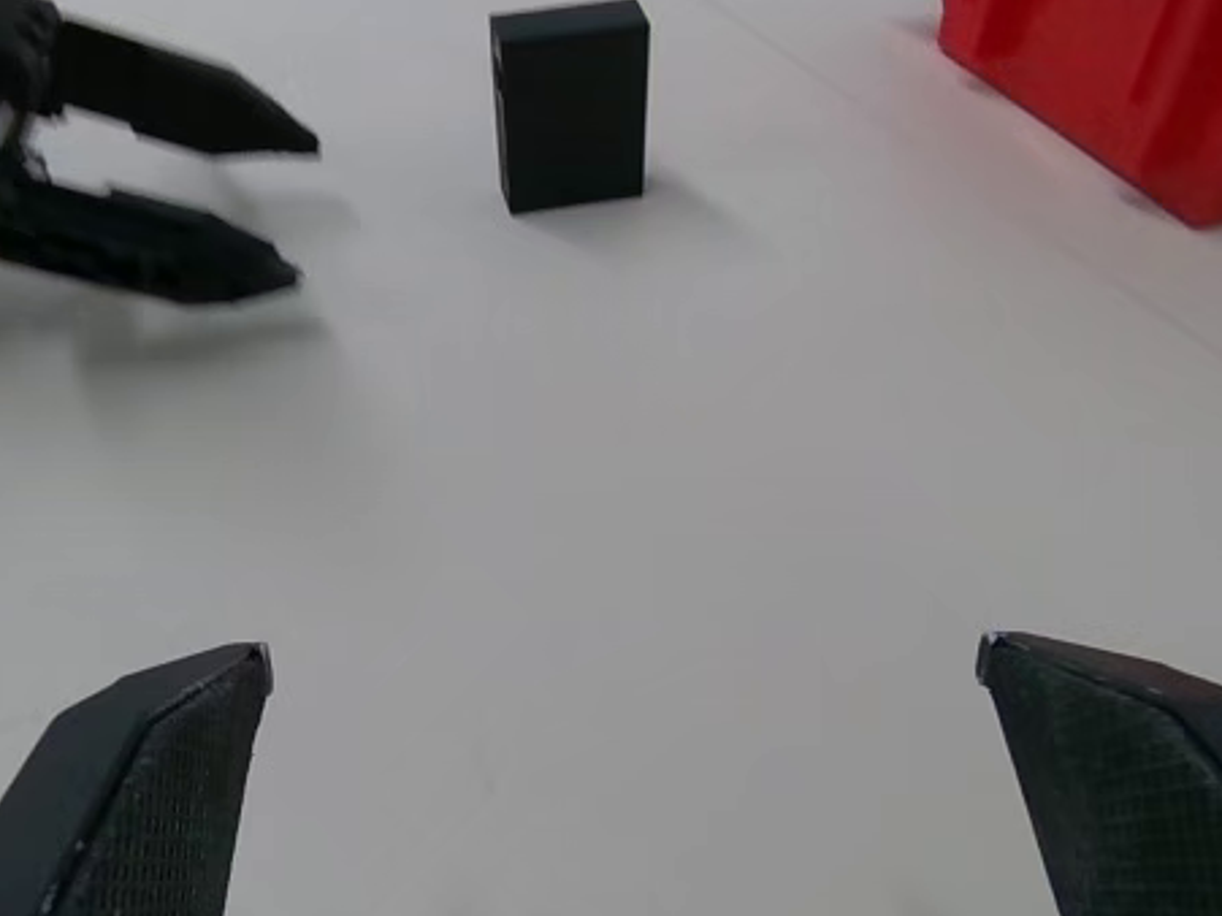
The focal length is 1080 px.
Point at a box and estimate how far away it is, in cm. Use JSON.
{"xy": [567, 104], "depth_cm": 31.5}
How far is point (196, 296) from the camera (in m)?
0.284
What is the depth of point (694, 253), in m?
0.327
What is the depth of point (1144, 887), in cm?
7.7
